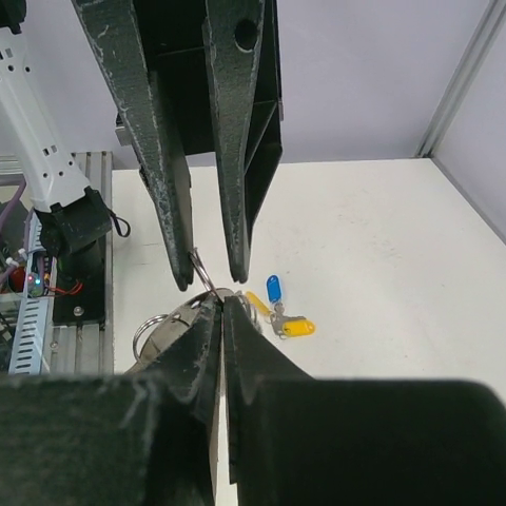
Operator: How far do I shift left or right to line up with the yellow-tagged key located at <294, 327>?
Robot: Centering the tool tip on the yellow-tagged key located at <294, 327> calls for a sideways translation of 0.096 meters right.
Operator: I want to know how far the yellow-tagged key located at <294, 327> is from the camera.
Robot: From the viewpoint of this photo, the yellow-tagged key located at <294, 327> is 0.579 meters away.
